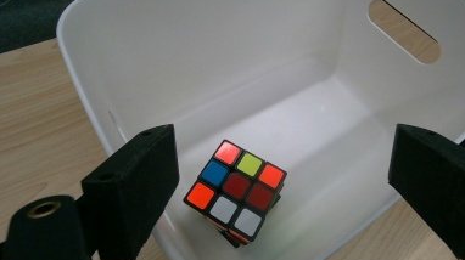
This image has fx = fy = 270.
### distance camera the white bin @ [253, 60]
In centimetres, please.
Approximately 28.7 cm

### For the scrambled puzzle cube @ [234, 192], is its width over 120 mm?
No

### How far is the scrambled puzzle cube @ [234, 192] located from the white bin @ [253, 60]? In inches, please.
Approximately 6.1 in

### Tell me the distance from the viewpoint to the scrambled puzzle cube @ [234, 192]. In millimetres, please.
Approximately 189 mm

